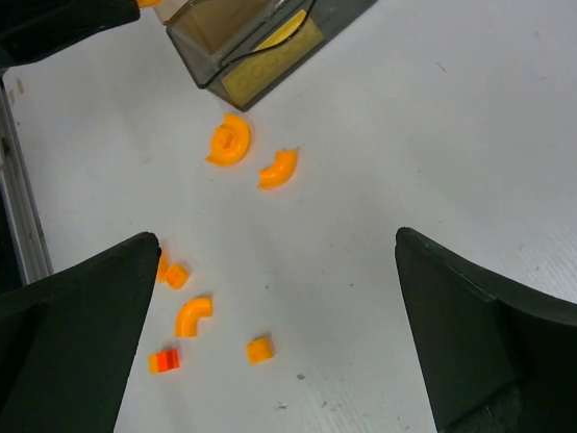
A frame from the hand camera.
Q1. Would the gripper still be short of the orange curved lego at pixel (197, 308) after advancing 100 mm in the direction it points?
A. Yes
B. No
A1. B

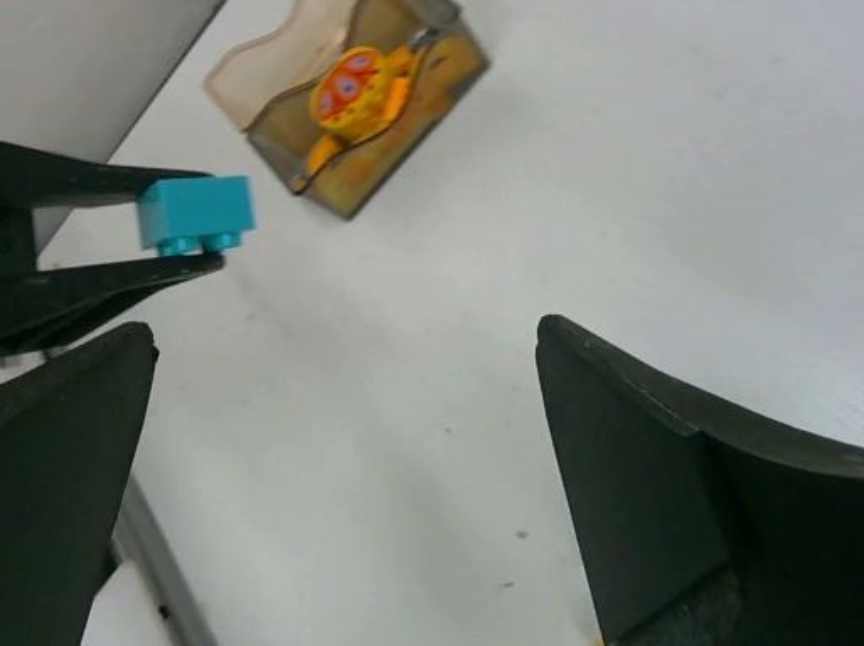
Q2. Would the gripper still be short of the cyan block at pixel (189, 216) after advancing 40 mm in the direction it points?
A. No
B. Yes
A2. B

